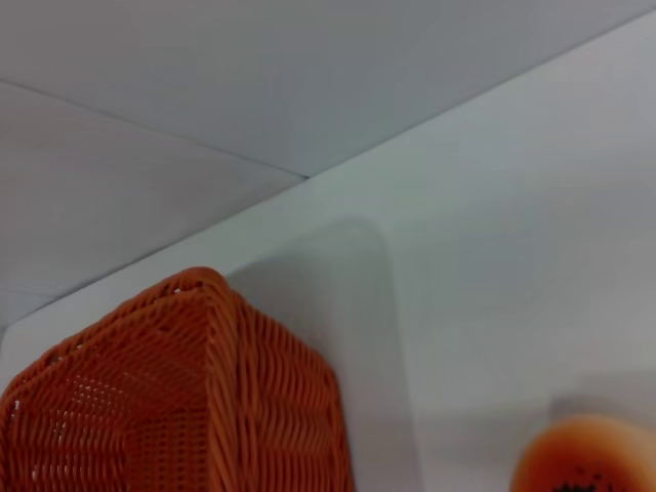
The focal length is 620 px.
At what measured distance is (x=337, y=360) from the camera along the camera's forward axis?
33.6 cm

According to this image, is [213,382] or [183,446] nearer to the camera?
[213,382]

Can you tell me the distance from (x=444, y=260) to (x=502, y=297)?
37mm

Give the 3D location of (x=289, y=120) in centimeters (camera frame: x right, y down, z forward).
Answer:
(-2.4, -6.6, 32.1)

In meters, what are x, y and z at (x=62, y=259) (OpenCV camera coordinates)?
(-0.225, 0.010, 0.515)

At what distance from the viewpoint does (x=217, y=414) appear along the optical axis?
237 mm

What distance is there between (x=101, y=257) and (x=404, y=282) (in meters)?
0.308

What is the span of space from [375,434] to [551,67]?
0.191 metres

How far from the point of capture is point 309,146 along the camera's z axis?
1.147ft

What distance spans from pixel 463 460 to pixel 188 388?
0.659 feet

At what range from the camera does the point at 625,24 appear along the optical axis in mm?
256

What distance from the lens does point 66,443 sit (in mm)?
450

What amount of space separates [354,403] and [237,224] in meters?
0.169

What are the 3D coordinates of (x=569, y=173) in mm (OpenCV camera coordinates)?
(97, -31, 260)

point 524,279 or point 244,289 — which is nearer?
point 524,279

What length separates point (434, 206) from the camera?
0.309 metres

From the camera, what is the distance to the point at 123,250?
1.658ft

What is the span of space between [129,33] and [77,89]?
0.162 ft

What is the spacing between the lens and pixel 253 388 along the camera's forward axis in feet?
0.838

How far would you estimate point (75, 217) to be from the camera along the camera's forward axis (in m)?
0.427

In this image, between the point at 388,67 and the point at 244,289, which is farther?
the point at 244,289
